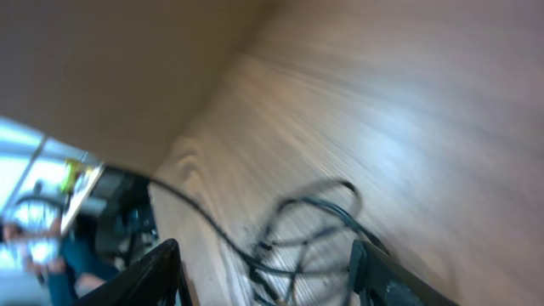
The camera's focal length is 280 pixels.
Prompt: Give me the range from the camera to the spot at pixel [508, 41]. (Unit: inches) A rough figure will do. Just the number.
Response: 12

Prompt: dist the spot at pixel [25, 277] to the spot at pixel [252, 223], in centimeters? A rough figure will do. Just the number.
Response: 251

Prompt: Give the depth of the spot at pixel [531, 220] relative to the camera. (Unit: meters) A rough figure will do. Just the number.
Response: 0.25

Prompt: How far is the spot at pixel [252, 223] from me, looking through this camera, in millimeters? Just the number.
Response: 493

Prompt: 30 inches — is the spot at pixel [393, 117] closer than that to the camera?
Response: Yep

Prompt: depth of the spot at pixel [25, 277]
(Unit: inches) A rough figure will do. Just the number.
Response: 81

